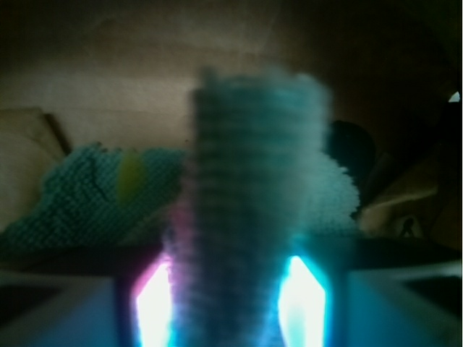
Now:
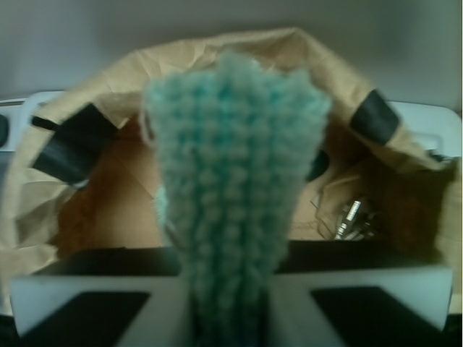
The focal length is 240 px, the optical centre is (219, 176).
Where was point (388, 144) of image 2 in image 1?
moved
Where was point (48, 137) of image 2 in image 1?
out of view
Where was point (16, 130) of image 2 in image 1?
out of view
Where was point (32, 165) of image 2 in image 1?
out of view
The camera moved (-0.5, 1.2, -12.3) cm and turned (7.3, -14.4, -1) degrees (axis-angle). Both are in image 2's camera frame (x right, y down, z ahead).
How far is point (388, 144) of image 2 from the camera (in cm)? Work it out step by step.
Same point in image 1: it moved, so can't triangulate
Depth ≈ 10.8 cm
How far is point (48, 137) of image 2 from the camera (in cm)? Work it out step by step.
Same point in image 1: out of view, so can't triangulate
Depth ≈ 10.6 cm
